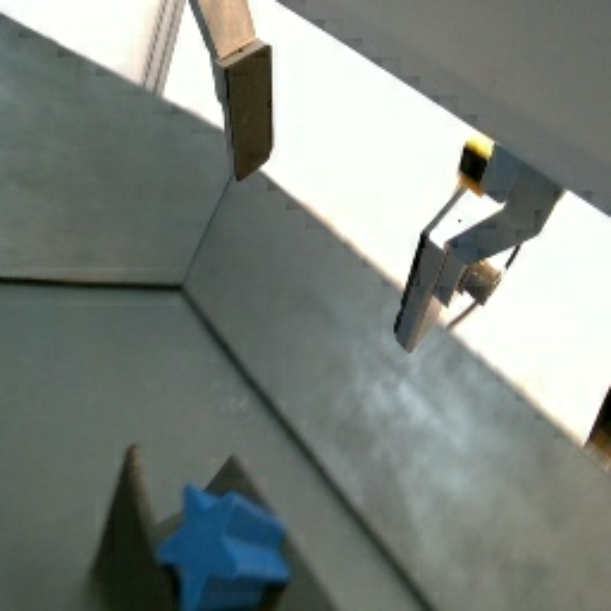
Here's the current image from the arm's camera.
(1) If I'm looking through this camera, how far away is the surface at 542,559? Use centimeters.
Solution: Depth: 33.7 cm.
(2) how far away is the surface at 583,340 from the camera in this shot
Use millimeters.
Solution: 403 mm.
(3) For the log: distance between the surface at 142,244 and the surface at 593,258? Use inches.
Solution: I'd say 21.0 in.
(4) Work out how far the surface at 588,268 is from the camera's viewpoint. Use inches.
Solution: 16.3 in from the camera.
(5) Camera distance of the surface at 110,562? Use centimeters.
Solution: About 21.2 cm from the camera.
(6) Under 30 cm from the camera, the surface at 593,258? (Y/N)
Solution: N
